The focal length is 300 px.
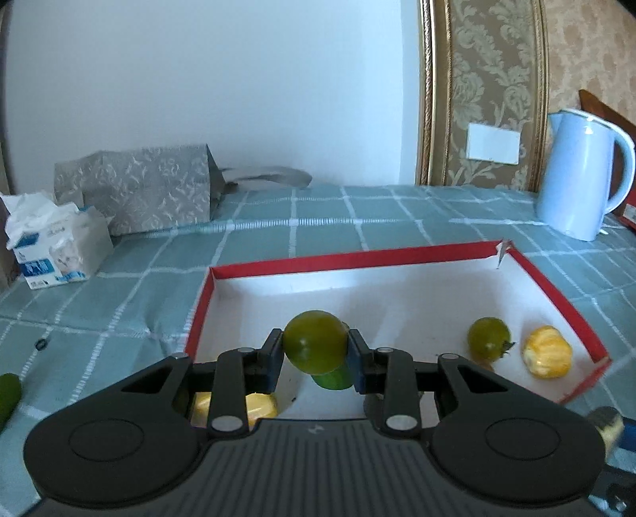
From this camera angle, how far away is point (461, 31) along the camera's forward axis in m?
0.455

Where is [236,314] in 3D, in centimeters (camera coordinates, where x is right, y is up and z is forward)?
(-7.0, -4.3, 25.4)

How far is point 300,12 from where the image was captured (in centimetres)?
49.5

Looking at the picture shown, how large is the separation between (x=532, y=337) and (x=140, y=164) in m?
0.514

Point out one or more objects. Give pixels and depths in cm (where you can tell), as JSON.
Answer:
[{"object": "red box", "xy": [350, 257], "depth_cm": 27.8}, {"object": "grey paper bag", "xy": [139, 191], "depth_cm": 38.3}, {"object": "pale blue kettle", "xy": [582, 175]}, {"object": "green tomato", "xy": [314, 347], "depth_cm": 13.3}, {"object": "tissue box", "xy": [56, 243]}]

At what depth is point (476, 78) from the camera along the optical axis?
1.691 ft

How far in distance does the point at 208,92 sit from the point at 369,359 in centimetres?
69.4

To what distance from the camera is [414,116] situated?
584mm

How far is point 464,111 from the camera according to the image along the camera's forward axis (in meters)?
0.559

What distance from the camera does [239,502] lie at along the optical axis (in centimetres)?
3.7

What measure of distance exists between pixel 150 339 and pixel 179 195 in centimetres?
25.0

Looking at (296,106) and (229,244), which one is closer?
(229,244)

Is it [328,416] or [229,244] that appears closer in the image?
[328,416]

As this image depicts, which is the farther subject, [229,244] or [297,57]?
[297,57]

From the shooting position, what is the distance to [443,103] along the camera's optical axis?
1.783 ft

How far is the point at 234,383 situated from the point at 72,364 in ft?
0.773

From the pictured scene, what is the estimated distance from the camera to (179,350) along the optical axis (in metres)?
0.219

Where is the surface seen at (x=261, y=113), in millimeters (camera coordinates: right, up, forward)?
(-125, 349, 617)
